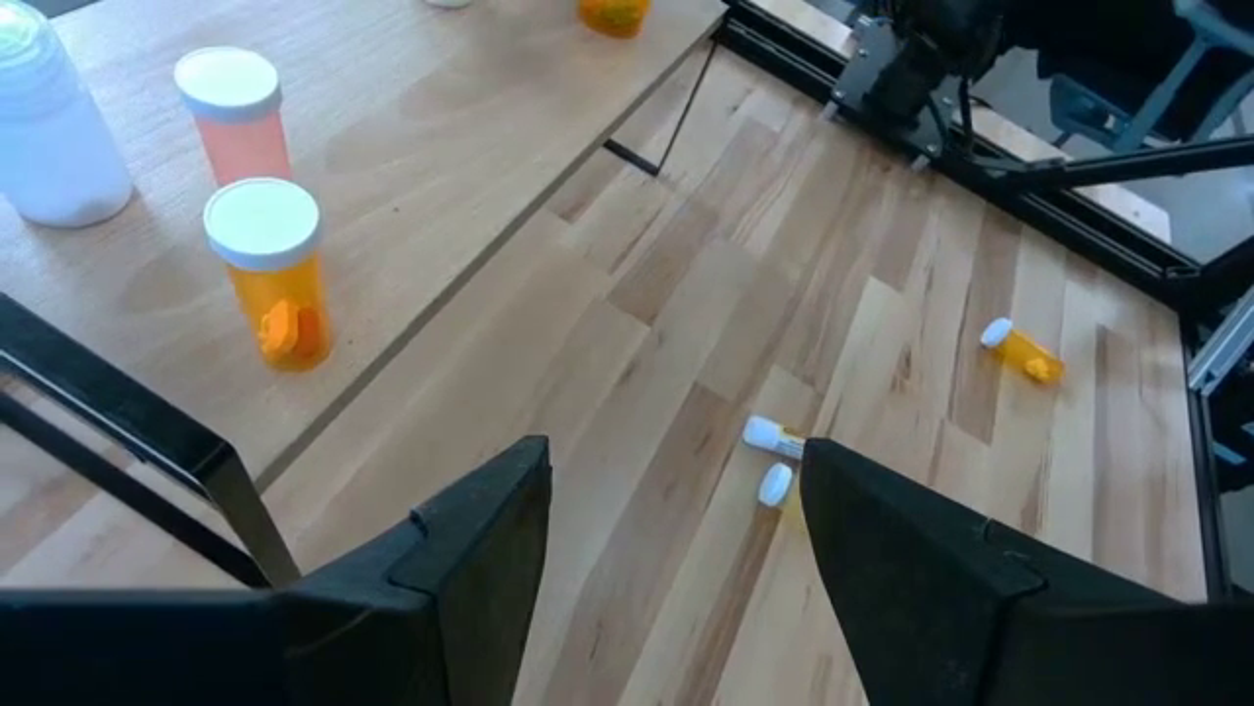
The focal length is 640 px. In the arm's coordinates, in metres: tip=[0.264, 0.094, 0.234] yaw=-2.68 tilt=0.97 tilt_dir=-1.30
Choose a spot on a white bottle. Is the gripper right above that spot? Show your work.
White bottle: pixel (67, 187)
Going straight down, the gripper lands at: (514, 673)
Gap right in the image: about -0.171 m
Gap up in the image: about 0.107 m
Image right, in the arm's axes = (cos(yaw), sin(yaw)) = (cos(-2.68), sin(-2.68)) = (-0.895, -0.445)
Image up, in the arm's axes = (-sin(yaw), cos(yaw)) = (0.445, -0.895)
Move = gap right * image right + gap up * image up = -0.171 * (-0.895, -0.445) + 0.107 * (0.445, -0.895) = (0.201, -0.020) m
Target = tip + move = (0.264, 0.094) + (0.201, -0.020) = (0.465, 0.074) m
Distance to move = sqrt(0.201^2 + (-0.020)^2) = 0.202 m
Lined up (within 0.02 m)? 0.202 >= 0.02, so no
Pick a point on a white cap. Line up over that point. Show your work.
White cap: pixel (263, 232)
Going straight down, the gripper lands at: (514, 673)
Gap right in the image: about -0.095 m
Gap up in the image: about 0.068 m
Image right, in the arm's axes = (cos(yaw), sin(yaw)) = (cos(-2.68), sin(-2.68)) = (-0.895, -0.445)
Image up, in the arm's axes = (-sin(yaw), cos(yaw)) = (0.445, -0.895)
Move = gap right * image right + gap up * image up = -0.095 * (-0.895, -0.445) + 0.068 * (0.445, -0.895) = (0.115, -0.019) m
Target = tip + move = (0.264, 0.094) + (0.115, -0.019) = (0.379, 0.075) m
Distance to move = sqrt(0.115^2 + (-0.019)^2) = 0.117 m
Already lined up (within 0.02 m)? 0.117 >= 0.02, so no
